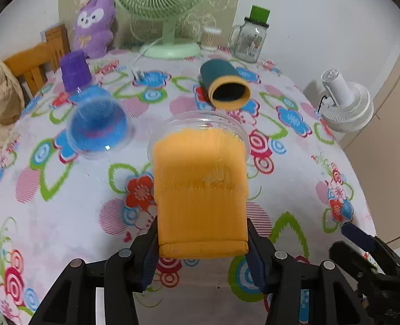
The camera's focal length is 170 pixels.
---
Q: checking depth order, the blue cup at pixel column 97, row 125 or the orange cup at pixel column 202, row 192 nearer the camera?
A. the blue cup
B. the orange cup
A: B. the orange cup
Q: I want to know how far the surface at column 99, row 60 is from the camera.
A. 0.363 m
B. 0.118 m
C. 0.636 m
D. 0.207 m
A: A. 0.363 m
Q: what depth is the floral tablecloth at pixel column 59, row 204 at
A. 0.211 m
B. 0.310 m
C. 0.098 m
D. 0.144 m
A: D. 0.144 m
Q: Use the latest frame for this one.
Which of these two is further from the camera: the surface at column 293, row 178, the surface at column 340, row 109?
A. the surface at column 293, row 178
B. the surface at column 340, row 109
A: B. the surface at column 340, row 109
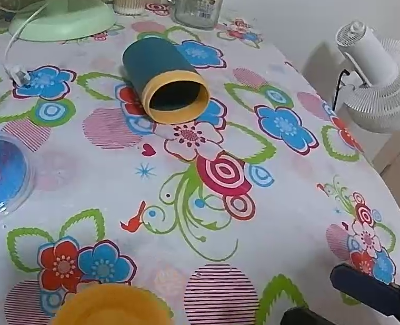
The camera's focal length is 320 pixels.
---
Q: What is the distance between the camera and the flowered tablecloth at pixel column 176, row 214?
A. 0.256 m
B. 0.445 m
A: A. 0.256 m
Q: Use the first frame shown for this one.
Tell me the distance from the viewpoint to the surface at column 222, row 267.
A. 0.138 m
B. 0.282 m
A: A. 0.138 m
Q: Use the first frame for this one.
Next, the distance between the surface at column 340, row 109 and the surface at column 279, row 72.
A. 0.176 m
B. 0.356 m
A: B. 0.356 m
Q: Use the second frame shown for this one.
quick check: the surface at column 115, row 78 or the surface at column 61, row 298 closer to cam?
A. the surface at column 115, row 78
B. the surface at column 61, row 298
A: B. the surface at column 61, row 298
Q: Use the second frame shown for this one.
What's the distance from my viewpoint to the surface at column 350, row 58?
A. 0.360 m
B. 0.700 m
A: B. 0.700 m
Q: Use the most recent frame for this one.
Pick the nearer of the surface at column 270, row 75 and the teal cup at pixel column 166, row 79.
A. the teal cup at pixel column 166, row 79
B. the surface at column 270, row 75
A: A. the teal cup at pixel column 166, row 79
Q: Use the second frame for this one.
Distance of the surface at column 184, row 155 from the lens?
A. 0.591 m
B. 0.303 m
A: B. 0.303 m
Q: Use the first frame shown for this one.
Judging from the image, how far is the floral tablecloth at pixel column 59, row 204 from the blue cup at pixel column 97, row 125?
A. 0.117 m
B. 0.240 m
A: A. 0.117 m
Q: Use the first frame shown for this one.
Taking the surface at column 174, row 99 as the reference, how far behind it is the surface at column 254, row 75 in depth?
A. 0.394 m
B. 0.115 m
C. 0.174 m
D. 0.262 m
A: B. 0.115 m
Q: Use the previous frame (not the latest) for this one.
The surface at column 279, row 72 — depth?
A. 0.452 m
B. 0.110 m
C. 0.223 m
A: A. 0.452 m
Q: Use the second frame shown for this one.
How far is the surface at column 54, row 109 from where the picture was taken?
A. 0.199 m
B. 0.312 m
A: B. 0.312 m
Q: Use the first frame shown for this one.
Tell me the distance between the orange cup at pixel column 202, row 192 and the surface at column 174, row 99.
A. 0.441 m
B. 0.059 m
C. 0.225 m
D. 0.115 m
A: C. 0.225 m
